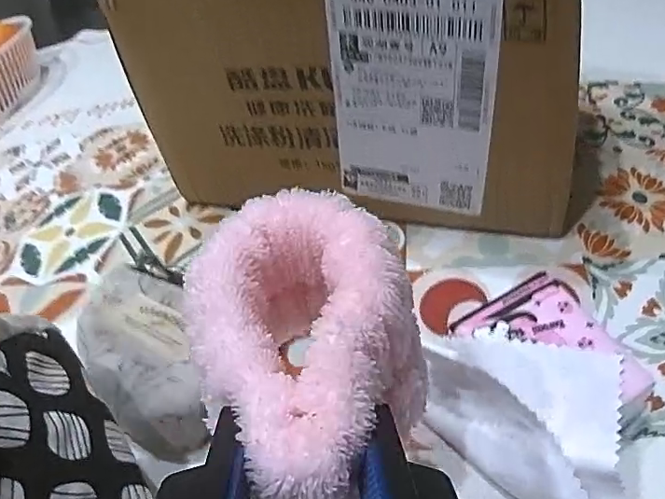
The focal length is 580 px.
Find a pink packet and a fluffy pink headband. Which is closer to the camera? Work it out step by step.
Pink packet: pixel (539, 312), depth ≈ 21.6 cm
Fluffy pink headband: pixel (291, 266), depth ≈ 14.2 cm
Comparison: 14.2 < 21.6
Closer to the camera: fluffy pink headband
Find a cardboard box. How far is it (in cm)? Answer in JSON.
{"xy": [218, 14], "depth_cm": 24.6}
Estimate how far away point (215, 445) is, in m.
0.100
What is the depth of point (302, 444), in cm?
9.9
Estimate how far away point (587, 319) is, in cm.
21.0
